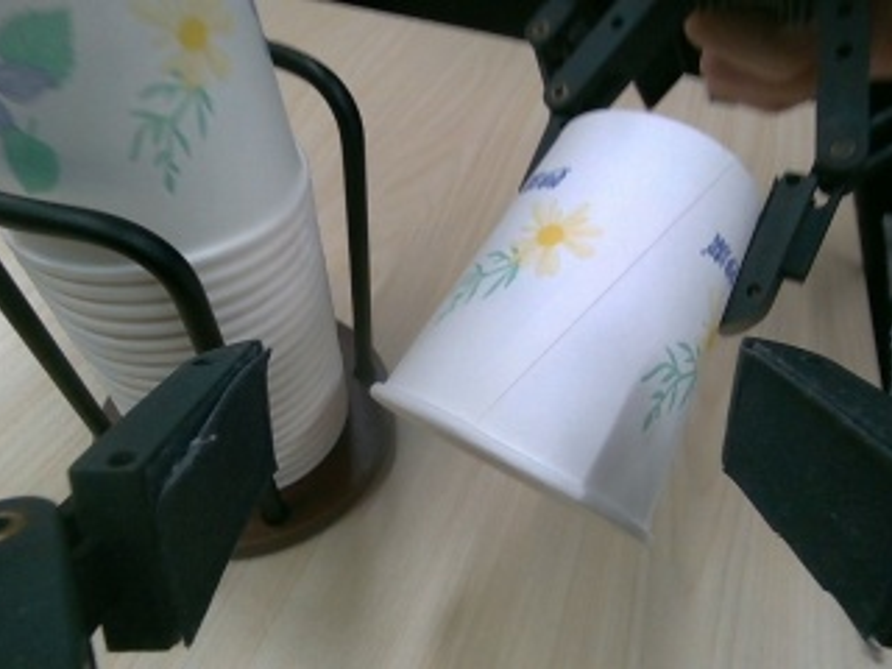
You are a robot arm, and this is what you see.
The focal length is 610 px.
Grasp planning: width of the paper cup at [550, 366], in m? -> 0.051 m.
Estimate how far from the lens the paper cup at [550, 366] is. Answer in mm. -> 110 mm.
